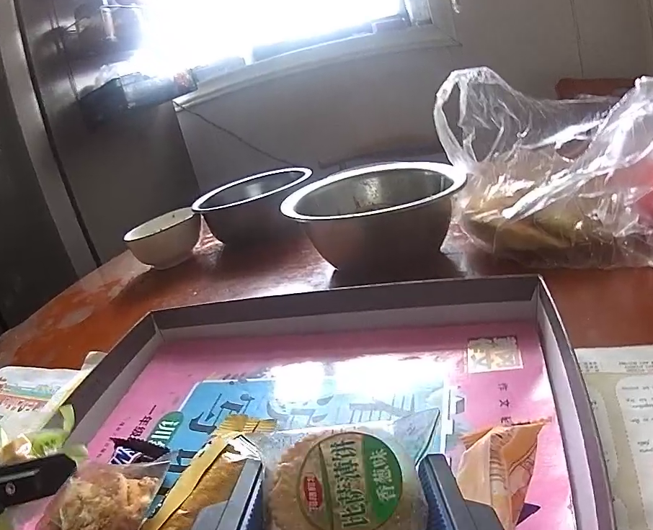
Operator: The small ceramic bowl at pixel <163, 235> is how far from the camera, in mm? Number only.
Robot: 543
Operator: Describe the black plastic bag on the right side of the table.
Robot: The bag is clear, not black.
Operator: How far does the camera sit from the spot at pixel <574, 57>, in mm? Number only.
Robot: 1076
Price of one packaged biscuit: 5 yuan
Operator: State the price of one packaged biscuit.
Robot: One packaged biscuit costs 5 yuan.
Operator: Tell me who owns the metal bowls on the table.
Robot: The photo can't show who owns the metal bowls.
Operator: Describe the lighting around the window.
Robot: Bright light pours in through the window, leaving it overexposed.
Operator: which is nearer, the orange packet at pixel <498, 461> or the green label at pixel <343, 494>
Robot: green label
